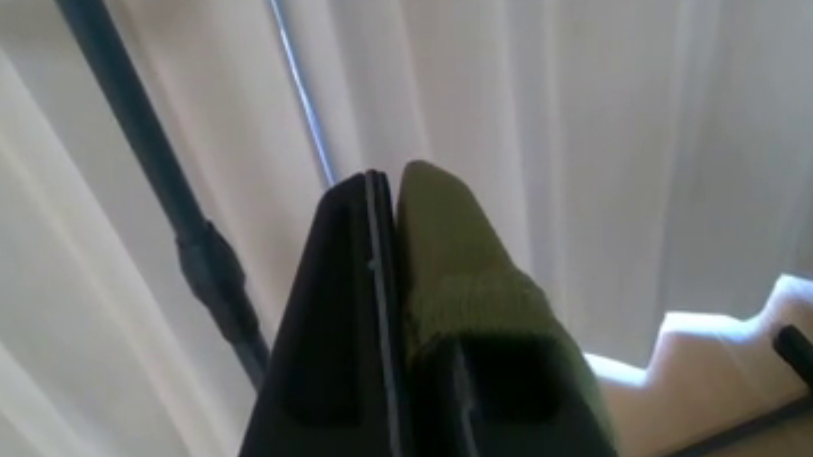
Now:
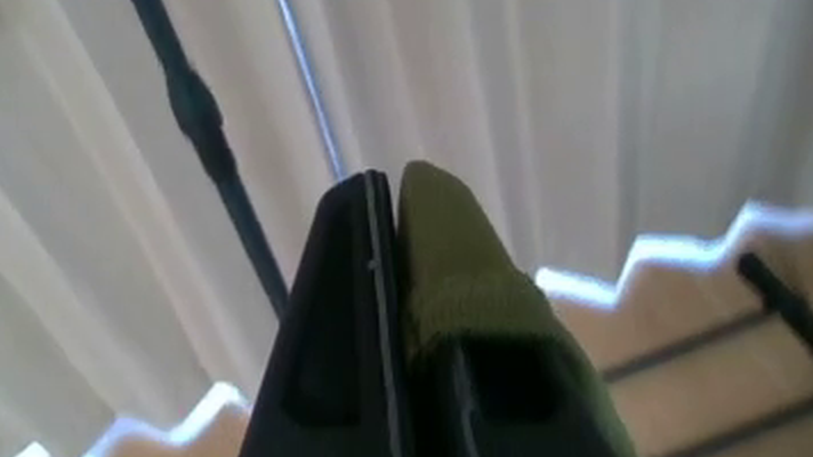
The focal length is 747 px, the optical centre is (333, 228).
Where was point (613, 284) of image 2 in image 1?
[646, 362]
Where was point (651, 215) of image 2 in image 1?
[687, 291]
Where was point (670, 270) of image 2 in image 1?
[705, 345]
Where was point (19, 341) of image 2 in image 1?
out of view
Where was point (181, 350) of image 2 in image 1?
[171, 447]
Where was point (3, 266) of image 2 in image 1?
out of view
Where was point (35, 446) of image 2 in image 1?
out of view
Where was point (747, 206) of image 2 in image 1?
[787, 279]
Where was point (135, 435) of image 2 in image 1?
out of view
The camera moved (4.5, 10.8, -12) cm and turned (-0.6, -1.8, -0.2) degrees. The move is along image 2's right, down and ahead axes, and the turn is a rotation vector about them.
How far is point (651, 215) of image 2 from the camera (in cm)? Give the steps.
In image 1: (687, 291)
Lens distortion: small
With the camera's turn undone = (687, 291) rotated by (0.6, 1.8, 0.2) degrees = (716, 285)
Disparity in y = 285 - 215 = 70 px
Pixels from centre = 285 - 228 = 57 px
Depth = (focal length * move down - pixels from centre * move ahead) / disparity = (747 * 10.8 - 57 * (-12)) / 70 = (8067.6 - (-684)) / 70 = 8751.6 / 70 = 125.0 cm
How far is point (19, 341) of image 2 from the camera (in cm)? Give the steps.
In image 1: out of view, so can't triangulate
Depth ~ 110.6 cm
